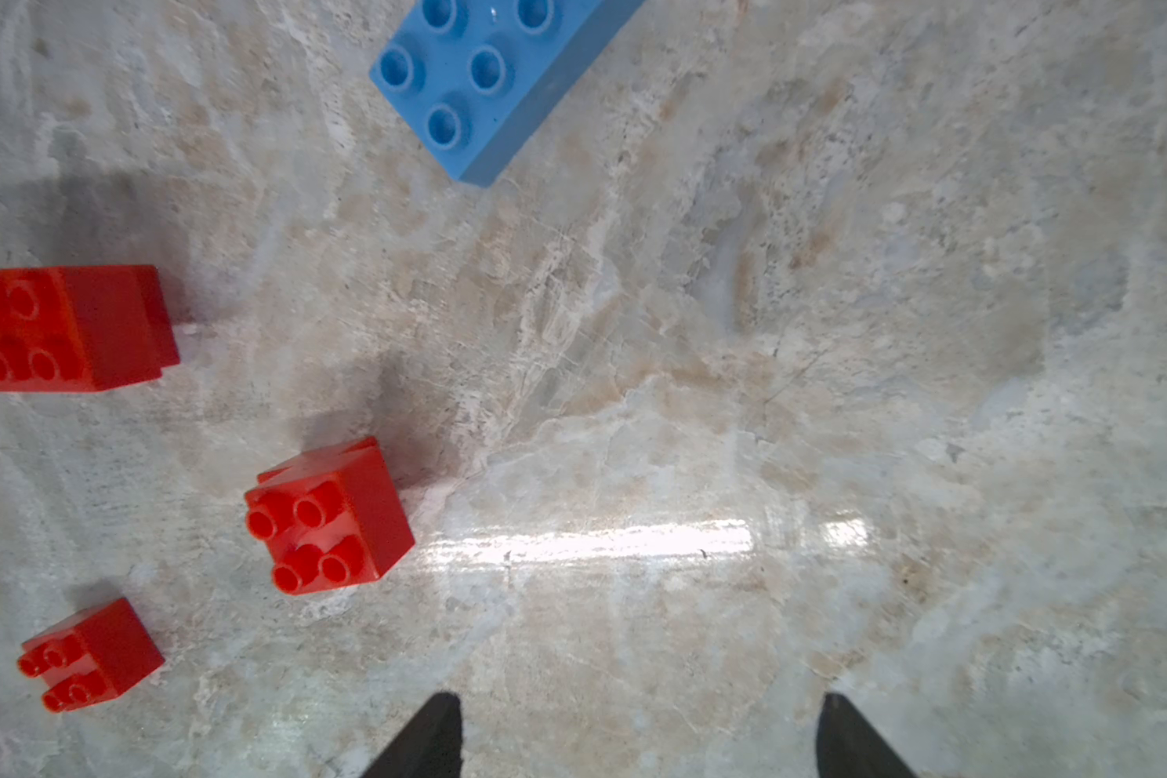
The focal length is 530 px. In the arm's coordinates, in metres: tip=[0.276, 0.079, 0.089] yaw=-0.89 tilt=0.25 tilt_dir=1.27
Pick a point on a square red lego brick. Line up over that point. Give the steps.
Square red lego brick: at (327, 520)
Spot straight below the gripper: (687, 522)
Gap right in the image ≈ -0.094 m
Gap up in the image ≈ 0.013 m
Image right, in the arm's axes = (cos(yaw), sin(yaw)) = (cos(-0.89), sin(-0.89)) = (0.629, -0.777)
Image up, in the arm's axes = (-sin(yaw), cos(yaw)) = (0.777, 0.629)
Move = gap right × image right + gap up × image up = -0.094 × (0.629, -0.777) + 0.013 × (0.777, 0.629) = (-0.049, 0.081) m
Target = tip + move = (0.276, 0.079) + (-0.049, 0.081) = (0.227, 0.160) m
Distance to move = √((-0.049)² + 0.081²) = 0.095 m
Lined up before the move (within 0.02 m)? 0.095 ≥ 0.02, so no
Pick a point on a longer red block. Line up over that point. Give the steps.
Longer red block: at (61, 327)
Spot straight below the gripper: (687, 522)
Gap right in the image ≈ -0.166 m
Gap up in the image ≈ 0.059 m
Image right, in the arm's axes = (cos(yaw), sin(yaw)) = (cos(-0.89), sin(-0.89)) = (0.629, -0.777)
Image up, in the arm's axes = (-sin(yaw), cos(yaw)) = (0.777, 0.629)
Move = gap right × image right + gap up × image up = -0.166 × (0.629, -0.777) + 0.059 × (0.777, 0.629) = (-0.059, 0.166) m
Target = tip + move = (0.276, 0.079) + (-0.059, 0.166) = (0.217, 0.245) m
Distance to move = √((-0.059)² + 0.166²) = 0.176 m
Lined up before the move (within 0.02 m)? 0.176 ≥ 0.02, so no
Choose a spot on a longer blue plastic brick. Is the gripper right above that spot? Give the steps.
Longer blue plastic brick: at (516, 16)
Spot straight below the gripper: (687, 522)
Gap right in the image ≈ -0.039 m
Gap up in the image ≈ 0.124 m
Image right, in the arm's axes = (cos(yaw), sin(yaw)) = (cos(-0.89), sin(-0.89)) = (0.629, -0.777)
Image up, in the arm's axes = (-sin(yaw), cos(yaw)) = (0.777, 0.629)
Move = gap right × image right + gap up × image up = -0.039 × (0.629, -0.777) + 0.124 × (0.777, 0.629) = (0.072, 0.108) m
Target = tip + move = (0.276, 0.079) + (0.072, 0.108) = (0.348, 0.187) m
Distance to move = √(0.072² + 0.108²) = 0.130 m
Lined up (within 0.02 m)? 0.130 ≥ 0.02, so no
